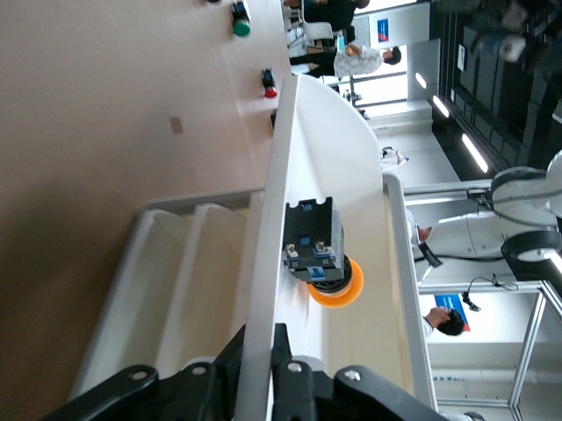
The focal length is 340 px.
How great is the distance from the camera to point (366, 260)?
12.15 inches

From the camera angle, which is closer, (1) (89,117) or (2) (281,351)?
(2) (281,351)

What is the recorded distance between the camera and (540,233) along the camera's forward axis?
2.225 ft

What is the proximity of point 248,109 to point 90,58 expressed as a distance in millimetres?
520

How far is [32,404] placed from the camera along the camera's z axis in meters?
0.25

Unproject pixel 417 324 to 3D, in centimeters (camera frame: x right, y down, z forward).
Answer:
(9.6, 7.9, 24.2)

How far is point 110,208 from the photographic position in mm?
349

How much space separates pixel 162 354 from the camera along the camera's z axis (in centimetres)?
29.0

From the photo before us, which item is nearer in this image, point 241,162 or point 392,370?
point 392,370

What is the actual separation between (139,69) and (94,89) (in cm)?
9.3

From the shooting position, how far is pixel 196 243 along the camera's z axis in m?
0.34

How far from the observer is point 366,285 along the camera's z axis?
0.30 meters

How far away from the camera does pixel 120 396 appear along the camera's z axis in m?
0.10

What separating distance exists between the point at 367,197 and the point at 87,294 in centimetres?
27.8

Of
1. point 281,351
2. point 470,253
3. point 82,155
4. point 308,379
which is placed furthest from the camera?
point 470,253

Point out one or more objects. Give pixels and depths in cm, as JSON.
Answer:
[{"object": "button", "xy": [317, 258], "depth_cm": 19.0}]

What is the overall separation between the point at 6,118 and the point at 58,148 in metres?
0.04

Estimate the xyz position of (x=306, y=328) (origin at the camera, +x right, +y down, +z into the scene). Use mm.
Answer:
(16, 80, 239)
